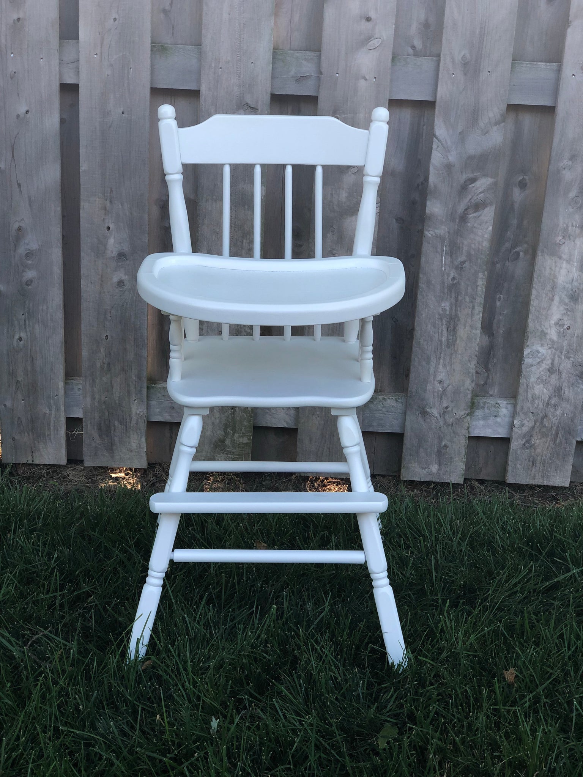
1. i need the depth for the horizontal rung at (269,503)
1.84 metres
2. i need the depth for the high chair tray at (270,288)
1.79 metres
3. i need the depth for the chair leg at (373,543)
1.87 metres
4. i need the depth for pixel (317,532)
2.30 metres
